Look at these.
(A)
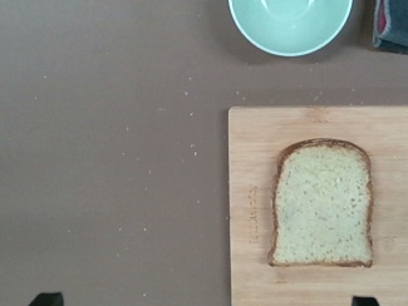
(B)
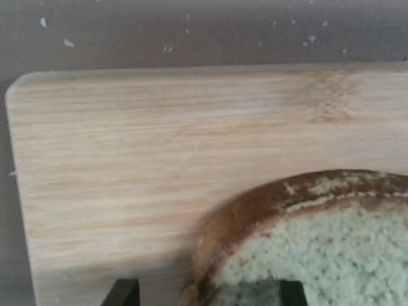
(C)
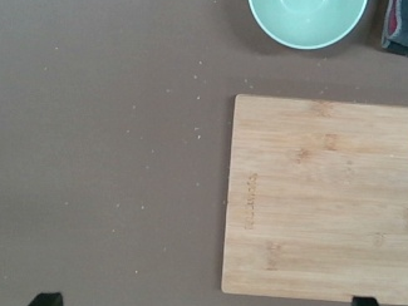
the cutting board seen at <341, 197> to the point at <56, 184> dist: 335 millimeters
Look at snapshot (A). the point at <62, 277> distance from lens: 605 millimeters
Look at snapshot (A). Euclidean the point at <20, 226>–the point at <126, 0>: 292 millimeters
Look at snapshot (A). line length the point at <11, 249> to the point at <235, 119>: 312 millimeters
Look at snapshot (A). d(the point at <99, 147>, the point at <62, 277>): 170 millimeters
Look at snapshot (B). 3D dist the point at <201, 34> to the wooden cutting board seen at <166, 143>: 38 millimeters
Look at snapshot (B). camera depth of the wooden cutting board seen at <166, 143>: 155 millimeters
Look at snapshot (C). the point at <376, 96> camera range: 535 millimeters
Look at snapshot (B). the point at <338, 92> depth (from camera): 156 millimeters
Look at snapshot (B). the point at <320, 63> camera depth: 166 millimeters
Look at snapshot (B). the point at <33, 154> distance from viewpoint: 151 millimeters
